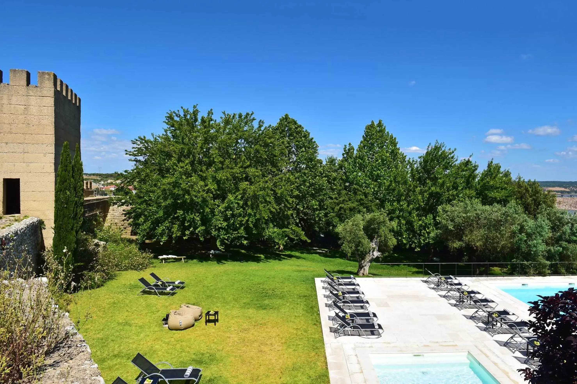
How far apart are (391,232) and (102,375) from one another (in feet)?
57.9

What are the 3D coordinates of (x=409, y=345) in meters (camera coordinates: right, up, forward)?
(3.59, -4.55, 10.66)

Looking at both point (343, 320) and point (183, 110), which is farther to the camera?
point (183, 110)

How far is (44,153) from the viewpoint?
1678cm

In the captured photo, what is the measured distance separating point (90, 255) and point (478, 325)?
1678 centimetres

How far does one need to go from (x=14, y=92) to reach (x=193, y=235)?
13959 mm

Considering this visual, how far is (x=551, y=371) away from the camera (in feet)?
20.4

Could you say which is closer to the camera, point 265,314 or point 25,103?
point 265,314

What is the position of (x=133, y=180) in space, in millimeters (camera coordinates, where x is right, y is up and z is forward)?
(-10815, 791, 25188)

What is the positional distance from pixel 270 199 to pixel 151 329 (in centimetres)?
1335

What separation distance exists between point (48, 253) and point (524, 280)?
72.5 ft

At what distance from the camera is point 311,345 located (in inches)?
418

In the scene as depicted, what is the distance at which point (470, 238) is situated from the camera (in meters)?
20.6

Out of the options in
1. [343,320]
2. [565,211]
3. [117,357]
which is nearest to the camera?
[117,357]

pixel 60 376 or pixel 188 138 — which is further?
pixel 188 138

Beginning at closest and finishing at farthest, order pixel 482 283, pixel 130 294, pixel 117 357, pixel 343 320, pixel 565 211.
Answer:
pixel 117 357
pixel 343 320
pixel 130 294
pixel 482 283
pixel 565 211

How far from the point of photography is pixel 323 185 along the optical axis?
3044 cm

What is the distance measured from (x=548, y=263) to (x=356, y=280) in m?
11.1

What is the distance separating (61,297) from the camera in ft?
27.8

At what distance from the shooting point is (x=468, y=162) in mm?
29953

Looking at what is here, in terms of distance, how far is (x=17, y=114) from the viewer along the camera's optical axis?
54.1 feet

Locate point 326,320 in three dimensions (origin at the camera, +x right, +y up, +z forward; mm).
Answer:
(1331, -4445, 12477)

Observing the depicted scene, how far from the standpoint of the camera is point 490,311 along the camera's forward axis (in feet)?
41.5
